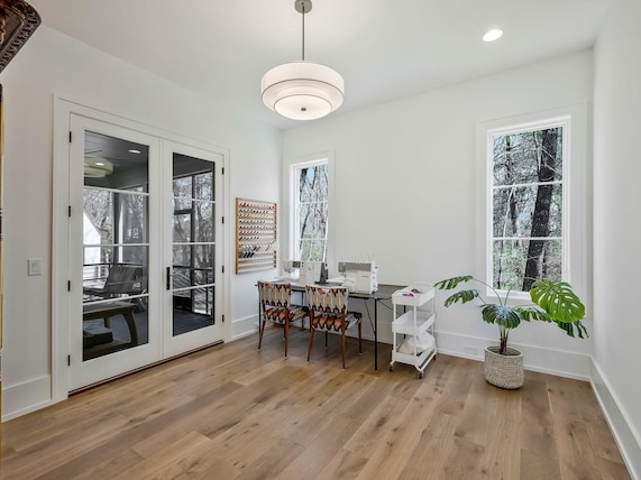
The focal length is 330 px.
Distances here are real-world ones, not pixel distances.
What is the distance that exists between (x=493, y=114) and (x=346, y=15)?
6.39ft

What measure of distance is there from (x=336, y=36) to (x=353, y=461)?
3158 mm

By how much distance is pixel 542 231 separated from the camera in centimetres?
340

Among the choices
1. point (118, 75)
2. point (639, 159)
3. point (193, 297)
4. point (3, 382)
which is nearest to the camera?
point (639, 159)

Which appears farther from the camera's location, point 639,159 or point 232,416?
point 232,416

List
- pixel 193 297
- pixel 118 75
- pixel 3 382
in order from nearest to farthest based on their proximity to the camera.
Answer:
pixel 3 382 < pixel 118 75 < pixel 193 297

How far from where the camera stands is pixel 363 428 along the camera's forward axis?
7.60 ft

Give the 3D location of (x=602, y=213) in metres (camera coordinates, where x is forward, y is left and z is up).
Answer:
(2.70, -2.26, 0.21)

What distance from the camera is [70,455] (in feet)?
6.60

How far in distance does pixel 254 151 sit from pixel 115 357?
298 centimetres

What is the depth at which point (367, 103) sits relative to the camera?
4.20 meters

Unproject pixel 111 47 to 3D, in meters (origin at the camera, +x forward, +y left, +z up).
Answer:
(2.91, 1.86, 1.71)

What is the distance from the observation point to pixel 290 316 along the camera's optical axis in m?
3.75

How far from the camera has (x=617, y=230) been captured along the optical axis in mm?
2268

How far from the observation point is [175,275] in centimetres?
361

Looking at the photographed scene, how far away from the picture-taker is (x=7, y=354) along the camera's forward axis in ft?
7.98

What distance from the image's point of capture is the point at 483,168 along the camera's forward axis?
3.56 meters

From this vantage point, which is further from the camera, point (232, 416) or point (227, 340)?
point (227, 340)

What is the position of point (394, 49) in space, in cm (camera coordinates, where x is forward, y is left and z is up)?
(303, -67, 174)

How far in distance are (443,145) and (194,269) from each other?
321cm

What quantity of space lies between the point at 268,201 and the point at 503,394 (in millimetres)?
3628

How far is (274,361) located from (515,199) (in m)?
3.09

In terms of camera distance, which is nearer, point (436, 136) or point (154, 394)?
point (154, 394)
